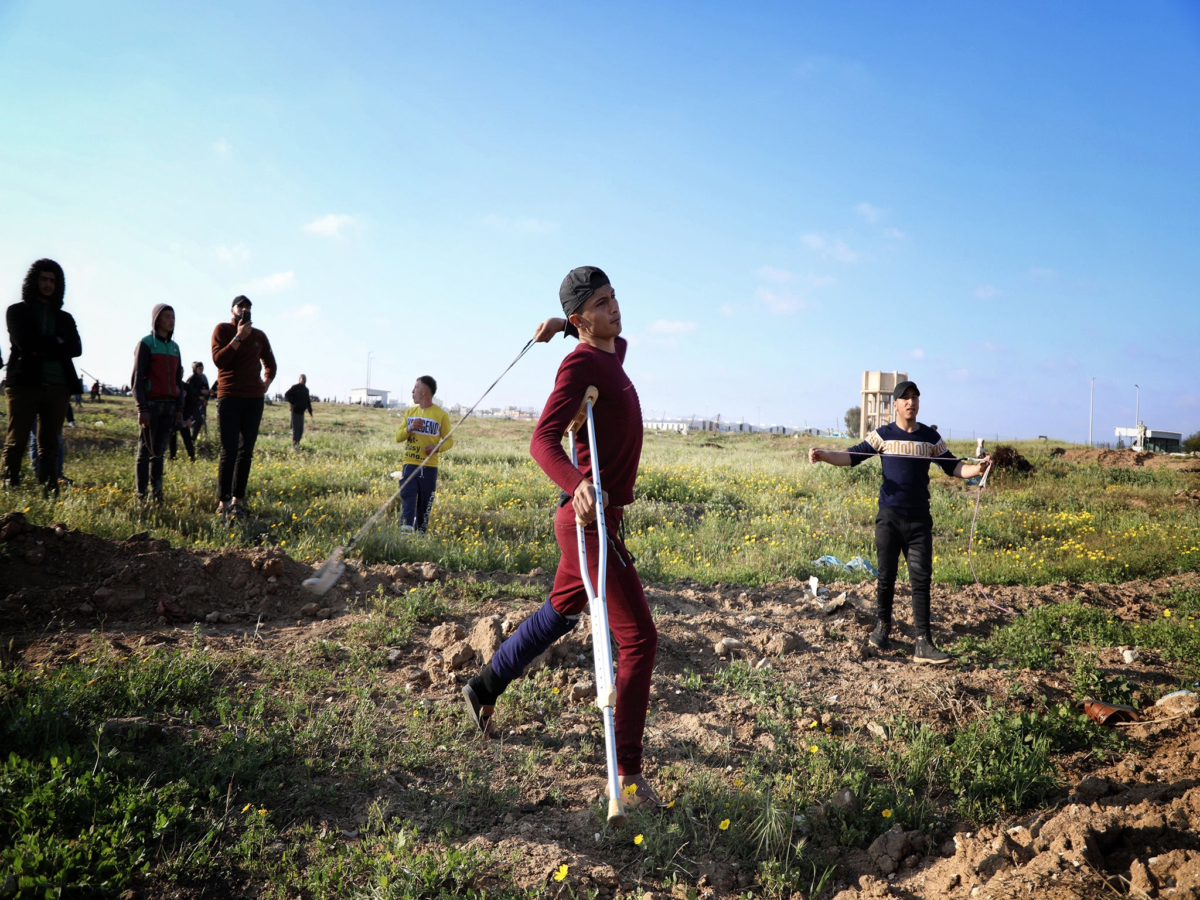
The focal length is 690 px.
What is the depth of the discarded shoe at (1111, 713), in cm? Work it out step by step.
Edges: (1076, 705), (1139, 717)
Actual span across the line of sight ≈ 39.1 cm
Span in the image = √((1139 − 1076)² + (717 − 705)²) = 64 px
Distance = focal length × actual span / span in the image = 690 × 39.1 / 64 = 421.5 cm
